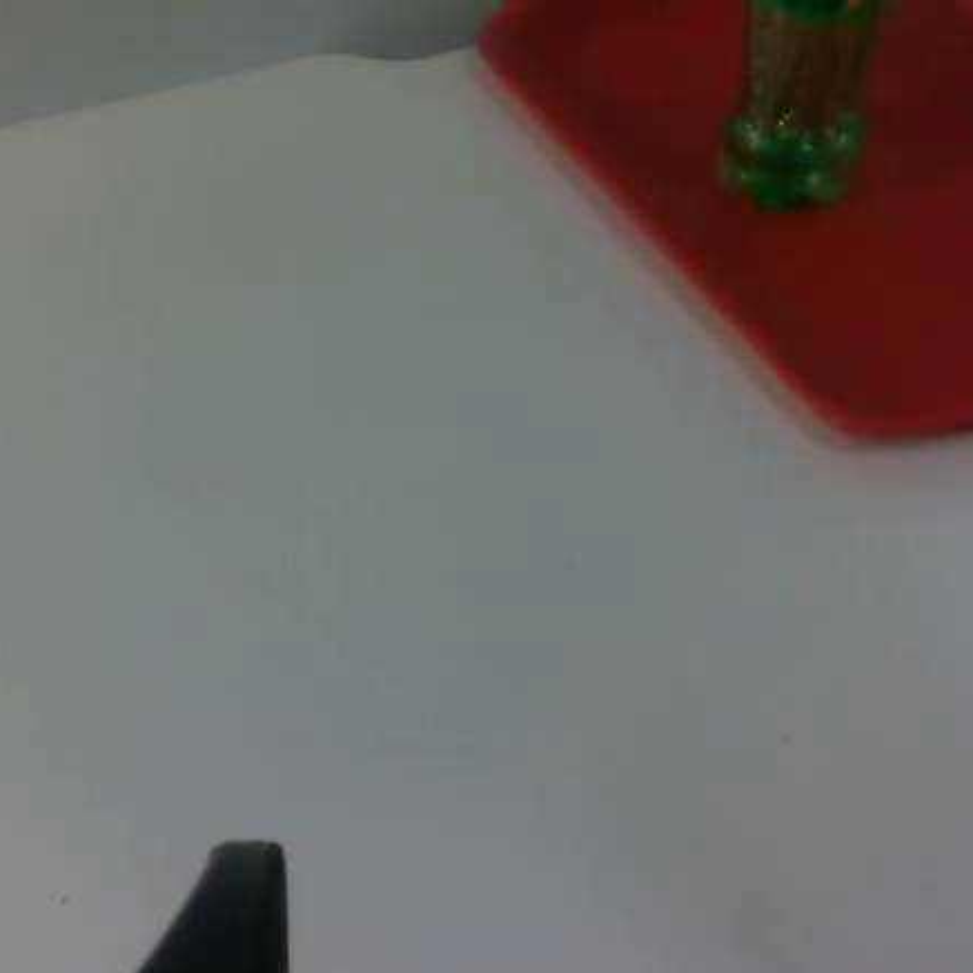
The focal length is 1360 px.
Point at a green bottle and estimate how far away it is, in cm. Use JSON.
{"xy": [791, 145], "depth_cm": 60.2}
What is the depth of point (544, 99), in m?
0.693
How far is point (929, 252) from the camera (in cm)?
59.6
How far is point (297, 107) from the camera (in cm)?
72.3
